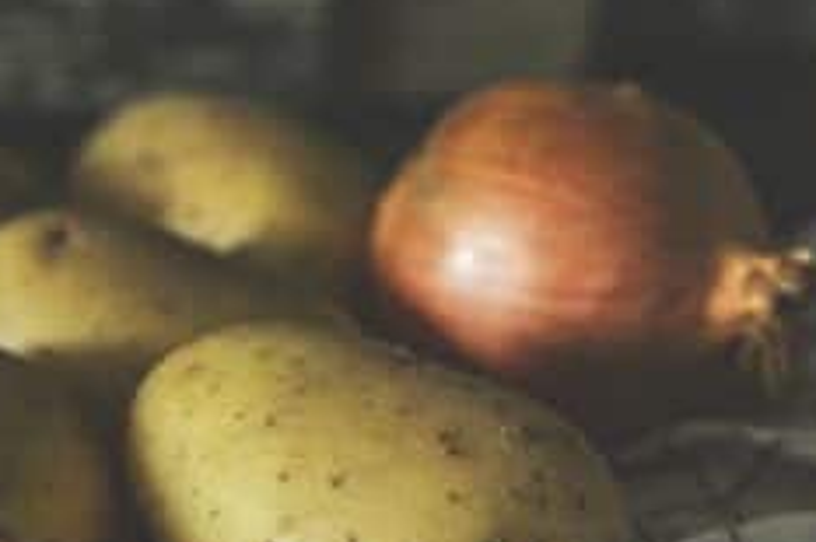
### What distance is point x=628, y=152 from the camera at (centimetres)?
67.7

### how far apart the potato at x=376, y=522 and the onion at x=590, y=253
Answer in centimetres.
12.3

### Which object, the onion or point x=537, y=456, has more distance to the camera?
onion

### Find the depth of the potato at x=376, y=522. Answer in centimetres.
57.0

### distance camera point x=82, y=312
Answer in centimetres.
63.8

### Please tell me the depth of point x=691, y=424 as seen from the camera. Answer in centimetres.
68.9

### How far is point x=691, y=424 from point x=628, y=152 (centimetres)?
6.0

